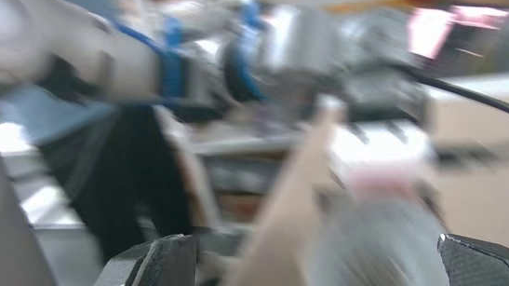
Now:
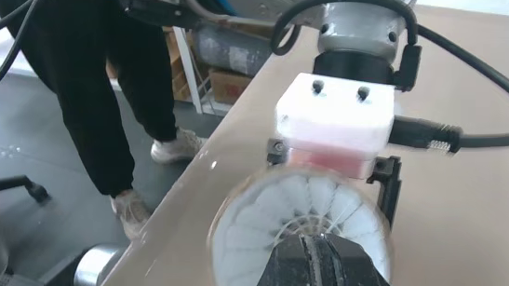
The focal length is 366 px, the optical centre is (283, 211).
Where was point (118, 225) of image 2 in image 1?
out of view
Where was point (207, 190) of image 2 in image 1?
[261, 265]
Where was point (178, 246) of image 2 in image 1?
out of view
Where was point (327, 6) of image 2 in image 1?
[346, 79]
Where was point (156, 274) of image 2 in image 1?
out of view
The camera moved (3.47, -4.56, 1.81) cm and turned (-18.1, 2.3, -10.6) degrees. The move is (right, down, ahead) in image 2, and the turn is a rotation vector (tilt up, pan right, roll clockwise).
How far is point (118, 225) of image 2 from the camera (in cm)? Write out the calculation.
Match in image 1: out of view, so can't triangulate
Depth by eye ~ 118.9 cm
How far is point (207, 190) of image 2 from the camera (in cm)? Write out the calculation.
Match in image 1: (261, 265)
Lens distortion: small
Corrected for the turn = (261, 265) rotated by (18.1, -2.3, 10.6) degrees = (247, 143)
Parallax in y = 143 - 190 = -47 px
Pixels from centre = 143 - 211 = -68 px
Depth = (focal length * move down - pixels from centre * move ahead) / parallax = (366 * (-4.56) - (-68) * 1.81) / (-47) = (-1668.96 - (-123.08)) / (-47) = -1545.88 / (-47) = 32.9 cm
